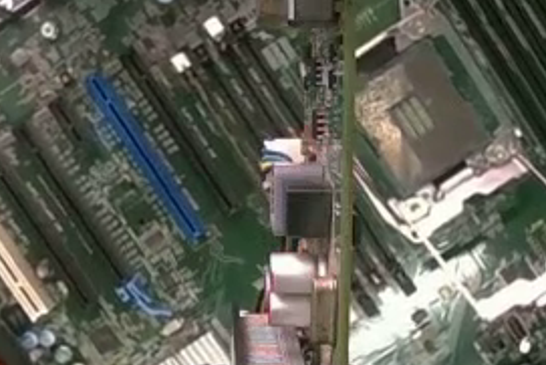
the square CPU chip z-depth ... 374 millimetres
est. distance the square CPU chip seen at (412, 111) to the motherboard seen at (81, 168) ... 158 millimetres
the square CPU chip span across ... 46 millimetres
